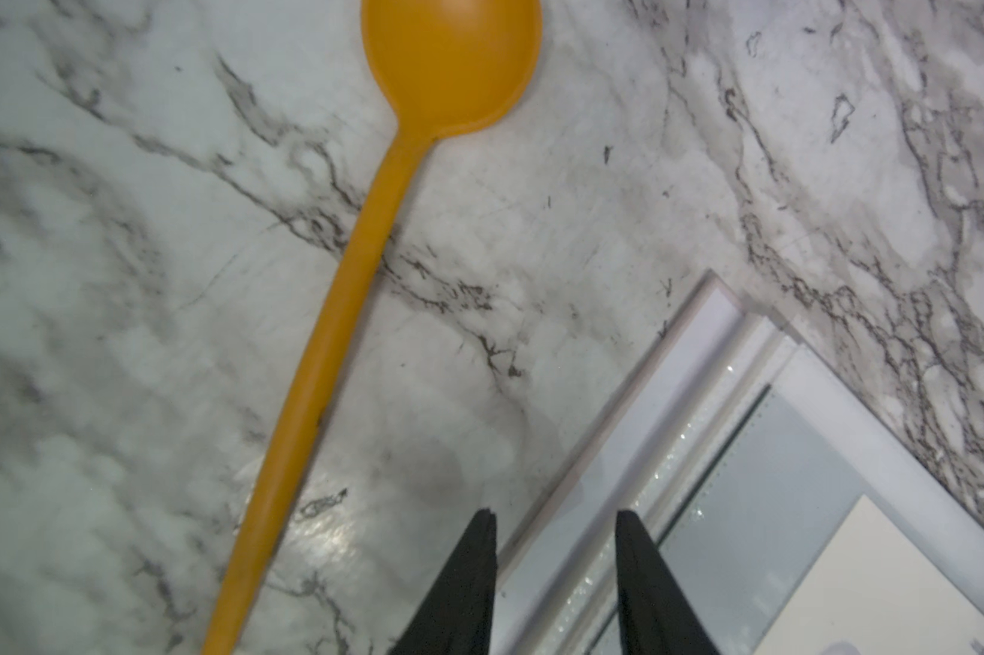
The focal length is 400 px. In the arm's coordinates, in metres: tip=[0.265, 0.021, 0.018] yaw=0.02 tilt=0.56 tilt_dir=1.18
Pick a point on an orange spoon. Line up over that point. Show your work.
Orange spoon: pixel (453, 30)
Spot straight below the gripper: (540, 513)
Offset right in the picture ≈ -0.022 m
Offset up in the picture ≈ 0.110 m
Picture right, in the arm's axes = (cos(yaw), sin(yaw)) = (cos(0.02), sin(0.02)) = (1.000, 0.020)
Picture up, in the arm's axes = (-sin(yaw), cos(yaw)) = (-0.020, 1.000)
Move = offset right * picture right + offset up * picture up = -0.022 * (1.000, 0.020) + 0.110 * (-0.020, 1.000) = (-0.024, 0.110) m
Target = tip + move = (0.265, 0.021) + (-0.024, 0.110) = (0.241, 0.131) m
Distance to move = sqrt((-0.024)^2 + 0.110^2) = 0.113 m
Lined up before moving (within 0.02 m)? 0.113 >= 0.02, so no
